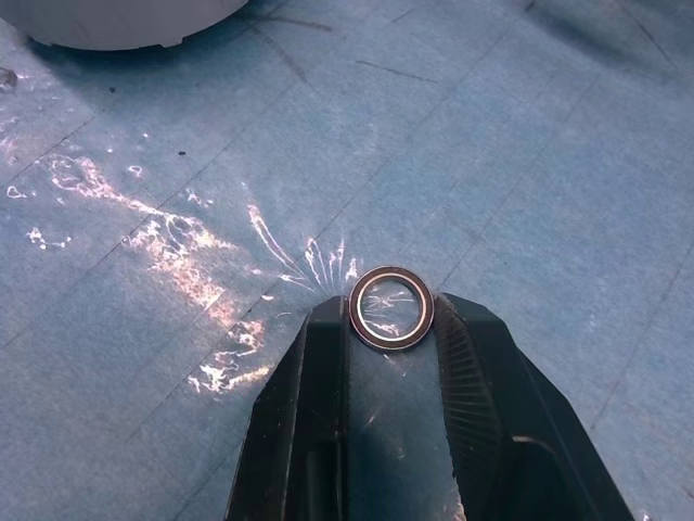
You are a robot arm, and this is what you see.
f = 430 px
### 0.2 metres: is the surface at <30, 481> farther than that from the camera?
no

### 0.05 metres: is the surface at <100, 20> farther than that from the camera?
yes

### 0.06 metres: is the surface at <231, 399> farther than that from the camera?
yes

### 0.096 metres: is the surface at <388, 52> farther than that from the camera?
yes

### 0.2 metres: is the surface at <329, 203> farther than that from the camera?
no

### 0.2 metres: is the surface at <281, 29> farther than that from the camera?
no

